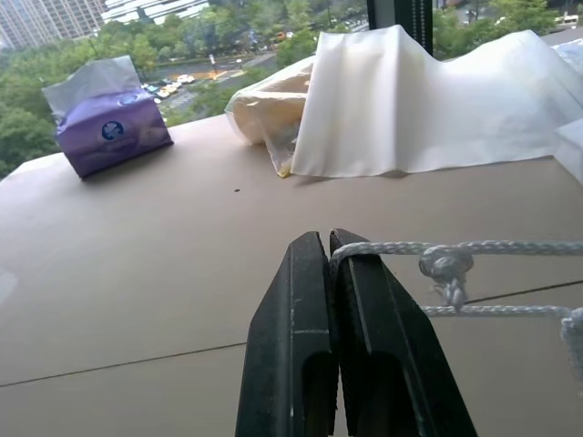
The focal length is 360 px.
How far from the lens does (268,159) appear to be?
1.097 feet

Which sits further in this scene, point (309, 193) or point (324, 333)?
point (309, 193)

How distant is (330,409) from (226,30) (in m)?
1.044

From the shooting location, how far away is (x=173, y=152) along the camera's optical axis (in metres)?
0.448

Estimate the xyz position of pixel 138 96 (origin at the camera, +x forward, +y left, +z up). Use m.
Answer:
(0.430, 0.186, 0.150)

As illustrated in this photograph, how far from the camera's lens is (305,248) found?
7.7cm

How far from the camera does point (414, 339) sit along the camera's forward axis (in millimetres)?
60

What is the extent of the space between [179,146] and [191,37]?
604 mm

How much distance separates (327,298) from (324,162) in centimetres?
22.8

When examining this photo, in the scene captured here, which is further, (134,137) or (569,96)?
(134,137)

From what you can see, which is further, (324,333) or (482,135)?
(482,135)

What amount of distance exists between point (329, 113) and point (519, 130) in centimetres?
14.6

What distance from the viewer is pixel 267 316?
0.065 meters

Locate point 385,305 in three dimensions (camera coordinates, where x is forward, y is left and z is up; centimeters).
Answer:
(6.5, -1.7, -1.5)

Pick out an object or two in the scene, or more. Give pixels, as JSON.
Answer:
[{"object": "knotted cord", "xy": [455, 259]}]

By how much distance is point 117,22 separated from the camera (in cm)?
86.2

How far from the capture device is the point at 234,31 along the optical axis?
37.24 inches

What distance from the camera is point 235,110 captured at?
1.197 feet
